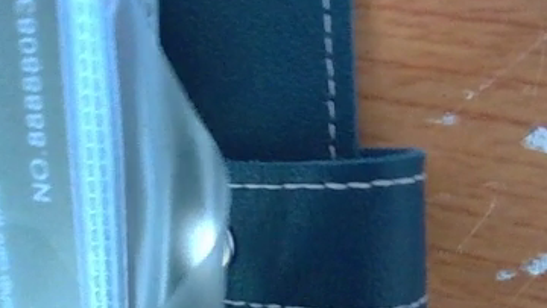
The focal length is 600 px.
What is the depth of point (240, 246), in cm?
8.4
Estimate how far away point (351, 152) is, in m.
0.08
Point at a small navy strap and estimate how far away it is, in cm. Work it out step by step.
Location: (327, 231)
Endpoints: (234, 238), (424, 238)
Apparent size = 424 - 234 = 190 px
Physical size ~ 2.6 cm
Depth = focal length * physical size / apparent size = 600 * 2.6 / 190 = 8.2 cm
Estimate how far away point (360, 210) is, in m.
0.08
